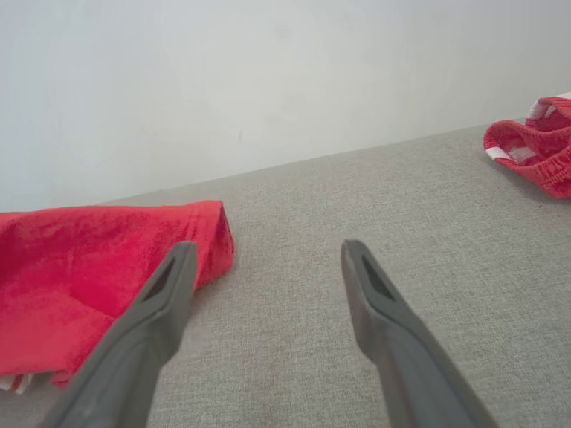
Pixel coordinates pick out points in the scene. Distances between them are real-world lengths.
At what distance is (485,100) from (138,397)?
61.6 cm

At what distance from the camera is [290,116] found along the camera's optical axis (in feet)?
1.85

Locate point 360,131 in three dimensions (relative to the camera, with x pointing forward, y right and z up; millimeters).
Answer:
(572, 116, 127)

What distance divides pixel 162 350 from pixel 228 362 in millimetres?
121

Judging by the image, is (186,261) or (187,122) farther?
(187,122)

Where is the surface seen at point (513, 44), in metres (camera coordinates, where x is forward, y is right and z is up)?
(0.517, 0.316, 0.235)

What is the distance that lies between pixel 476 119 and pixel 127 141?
541mm

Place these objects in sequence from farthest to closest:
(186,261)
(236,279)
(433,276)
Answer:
(236,279)
(433,276)
(186,261)

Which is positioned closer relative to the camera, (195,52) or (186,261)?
(186,261)

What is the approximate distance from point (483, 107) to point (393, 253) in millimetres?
428

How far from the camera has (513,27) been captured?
19.97 inches

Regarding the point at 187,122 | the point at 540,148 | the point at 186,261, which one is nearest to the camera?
the point at 186,261

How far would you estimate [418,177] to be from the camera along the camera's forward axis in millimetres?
322

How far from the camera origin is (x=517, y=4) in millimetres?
495

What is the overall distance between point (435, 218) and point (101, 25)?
1.680 ft

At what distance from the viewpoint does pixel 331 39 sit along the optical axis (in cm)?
51.9

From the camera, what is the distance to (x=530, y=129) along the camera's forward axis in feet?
0.93

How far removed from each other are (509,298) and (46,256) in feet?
0.85

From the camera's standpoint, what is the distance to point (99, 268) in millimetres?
208

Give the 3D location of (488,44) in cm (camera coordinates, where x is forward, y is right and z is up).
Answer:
(51.7, 28.1, 23.5)

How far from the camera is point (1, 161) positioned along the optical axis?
597mm

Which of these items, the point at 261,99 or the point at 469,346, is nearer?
the point at 469,346

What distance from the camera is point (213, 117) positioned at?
0.57m
